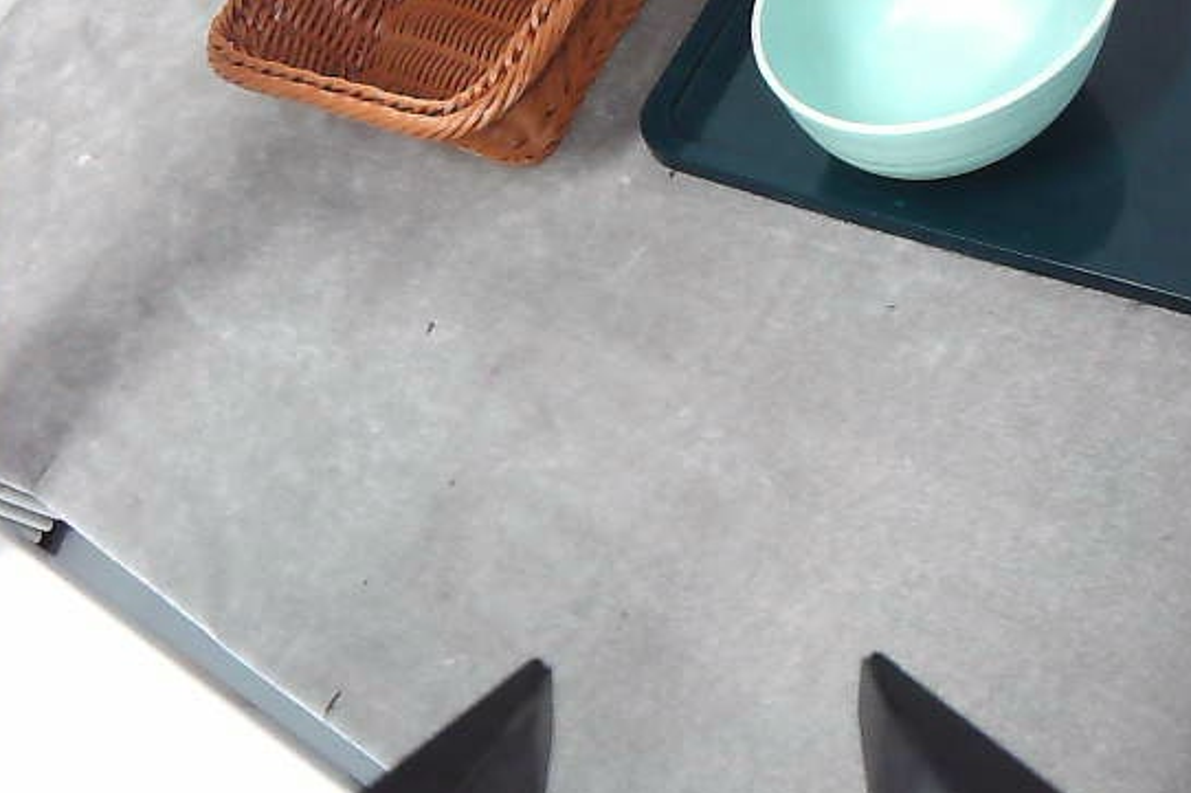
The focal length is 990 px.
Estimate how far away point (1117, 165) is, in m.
0.34
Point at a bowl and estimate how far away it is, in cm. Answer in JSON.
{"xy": [937, 40], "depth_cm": 38.3}
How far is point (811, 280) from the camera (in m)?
0.37
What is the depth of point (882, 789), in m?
0.11
